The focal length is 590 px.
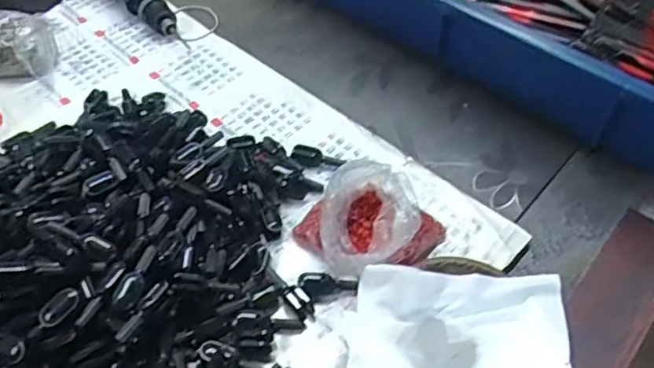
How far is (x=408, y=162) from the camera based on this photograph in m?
0.456

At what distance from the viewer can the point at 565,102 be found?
1.463 feet

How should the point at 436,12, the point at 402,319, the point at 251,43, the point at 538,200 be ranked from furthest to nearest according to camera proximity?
the point at 251,43 > the point at 436,12 > the point at 538,200 > the point at 402,319

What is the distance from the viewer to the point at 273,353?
1.195 ft

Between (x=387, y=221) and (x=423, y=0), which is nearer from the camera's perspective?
(x=387, y=221)

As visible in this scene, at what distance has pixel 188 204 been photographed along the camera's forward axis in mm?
393

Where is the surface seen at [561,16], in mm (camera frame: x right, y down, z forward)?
(215, -154, 543)

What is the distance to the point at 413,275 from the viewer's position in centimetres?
37.0

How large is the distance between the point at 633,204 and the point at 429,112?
0.170m

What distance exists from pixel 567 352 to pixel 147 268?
24.7 cm

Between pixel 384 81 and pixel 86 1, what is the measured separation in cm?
30.9

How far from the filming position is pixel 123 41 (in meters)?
0.552

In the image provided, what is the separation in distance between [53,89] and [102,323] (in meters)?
0.259

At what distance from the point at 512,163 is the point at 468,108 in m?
0.065

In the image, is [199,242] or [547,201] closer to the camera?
[199,242]

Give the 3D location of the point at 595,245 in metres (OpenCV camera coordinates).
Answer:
(0.187, 0.043, 0.413)

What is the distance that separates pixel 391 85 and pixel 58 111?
0.925ft

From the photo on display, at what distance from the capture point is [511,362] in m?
0.345

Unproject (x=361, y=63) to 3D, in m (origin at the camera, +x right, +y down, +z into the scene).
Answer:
(0.032, -0.110, 0.540)

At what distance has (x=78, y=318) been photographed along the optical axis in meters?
0.330

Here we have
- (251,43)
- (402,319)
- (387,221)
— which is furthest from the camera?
(251,43)

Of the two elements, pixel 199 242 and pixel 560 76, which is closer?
pixel 199 242

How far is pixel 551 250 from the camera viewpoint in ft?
1.343
